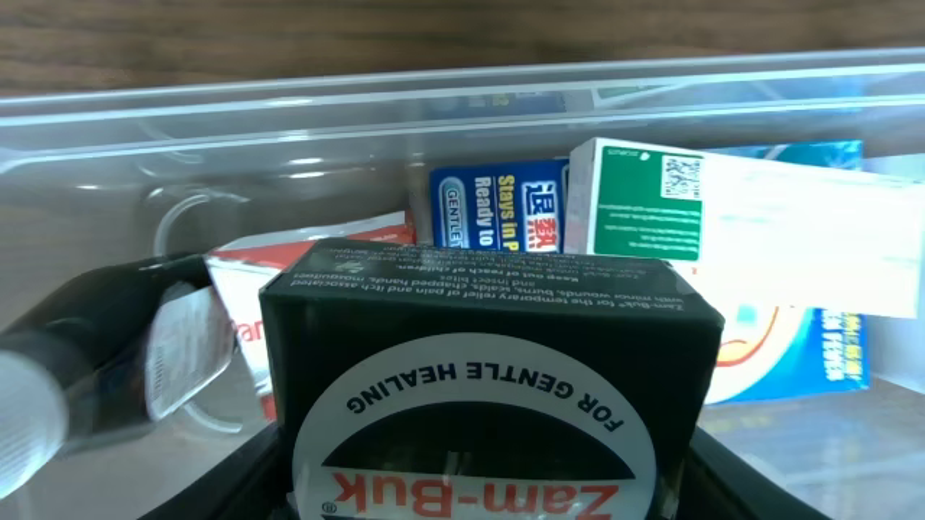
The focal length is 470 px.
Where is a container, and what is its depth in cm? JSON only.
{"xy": [152, 172], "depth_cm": 18.4}
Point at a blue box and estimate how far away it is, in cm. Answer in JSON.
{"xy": [496, 201], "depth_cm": 16.6}
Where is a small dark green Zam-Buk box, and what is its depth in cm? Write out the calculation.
Location: (493, 374)
Edges: (273, 377), (707, 385)
Size in pixels = √((707 − 273)² + (385 − 377)²) = 434 px
Real size ≈ 5.9 cm
Distance = focal length × real size / size in pixels = 470 × 5.9 / 434 = 6.4 cm
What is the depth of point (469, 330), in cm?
6.0
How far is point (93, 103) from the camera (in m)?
0.090
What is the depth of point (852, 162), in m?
0.171
